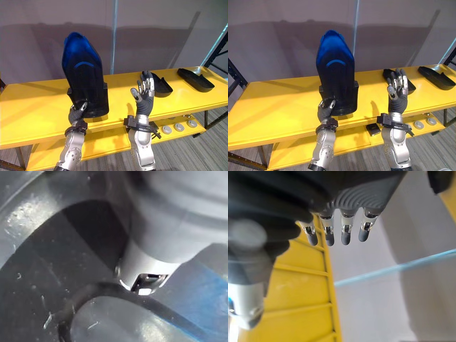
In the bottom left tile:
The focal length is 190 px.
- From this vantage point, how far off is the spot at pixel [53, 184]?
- ~9.9 centimeters
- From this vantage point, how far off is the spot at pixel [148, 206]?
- ~6.7 centimeters
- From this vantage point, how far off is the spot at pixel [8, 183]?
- ~7.9 centimeters
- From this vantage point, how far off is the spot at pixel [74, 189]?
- ~10.0 centimeters
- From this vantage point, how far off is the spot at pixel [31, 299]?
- ~11.4 centimeters
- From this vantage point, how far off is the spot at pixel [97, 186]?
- ~10.0 centimeters
